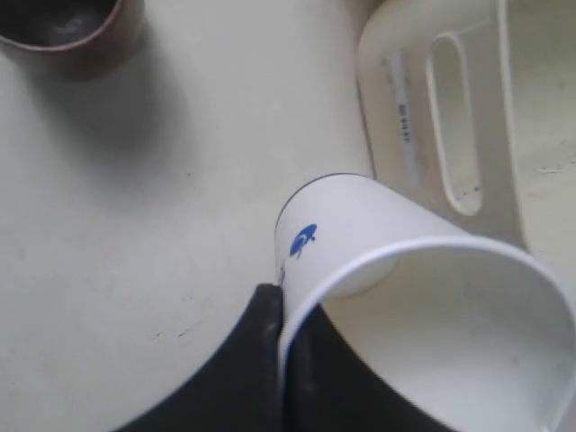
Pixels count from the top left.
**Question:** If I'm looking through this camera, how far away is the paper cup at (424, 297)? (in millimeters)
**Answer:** 156 millimeters, roughly.

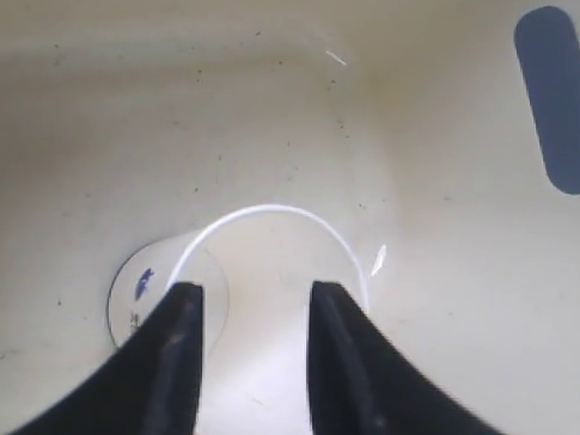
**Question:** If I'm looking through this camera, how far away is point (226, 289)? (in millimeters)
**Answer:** 246 millimeters, roughly.

